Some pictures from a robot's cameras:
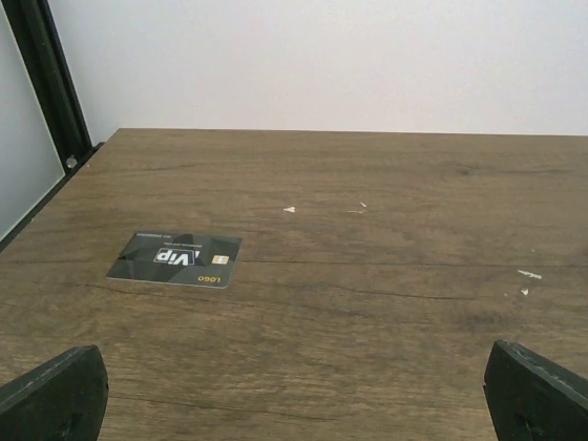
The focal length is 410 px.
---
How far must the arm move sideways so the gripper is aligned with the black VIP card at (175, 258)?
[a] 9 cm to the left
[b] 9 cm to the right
[a]
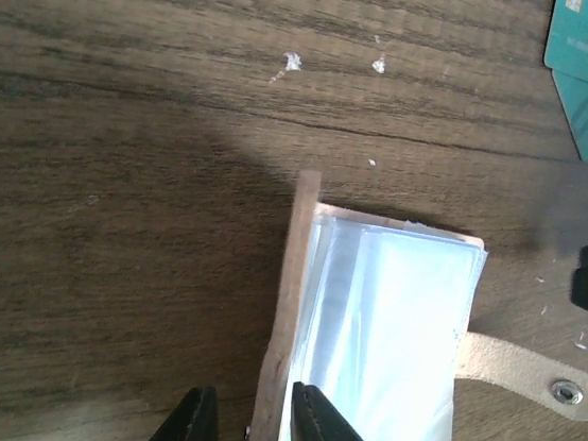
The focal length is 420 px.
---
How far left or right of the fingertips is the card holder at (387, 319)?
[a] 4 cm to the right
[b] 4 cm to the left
[a]
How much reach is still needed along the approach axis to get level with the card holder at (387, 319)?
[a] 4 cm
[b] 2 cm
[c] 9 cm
[a]
